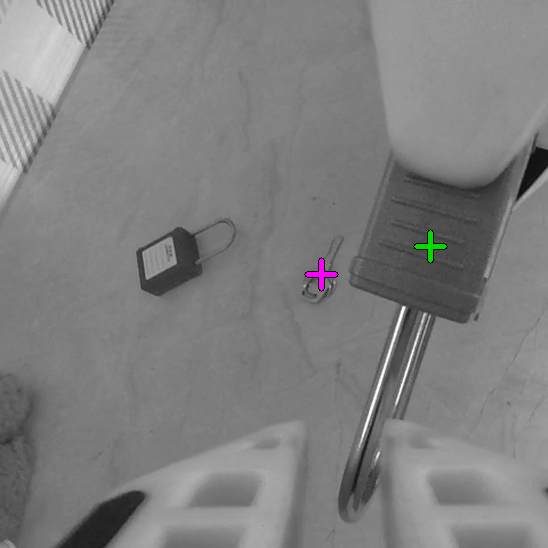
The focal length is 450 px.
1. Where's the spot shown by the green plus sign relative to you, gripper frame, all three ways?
About 0.5 in right, 1.8 in up and 0.2 in back.
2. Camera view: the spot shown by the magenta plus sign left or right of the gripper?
left
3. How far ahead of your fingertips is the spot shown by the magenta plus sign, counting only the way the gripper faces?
Estimated 8.6 in.
